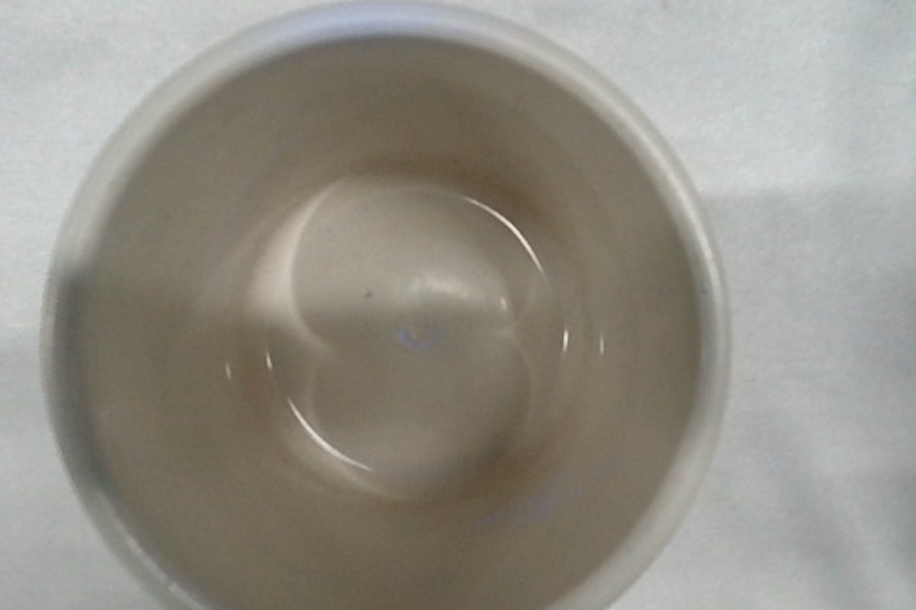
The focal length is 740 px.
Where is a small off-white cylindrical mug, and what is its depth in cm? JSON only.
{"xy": [385, 307], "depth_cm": 18.2}
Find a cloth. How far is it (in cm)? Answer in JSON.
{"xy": [791, 8], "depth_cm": 25.6}
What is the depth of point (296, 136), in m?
0.145
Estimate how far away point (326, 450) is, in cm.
18.2
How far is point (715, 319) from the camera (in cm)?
12.1
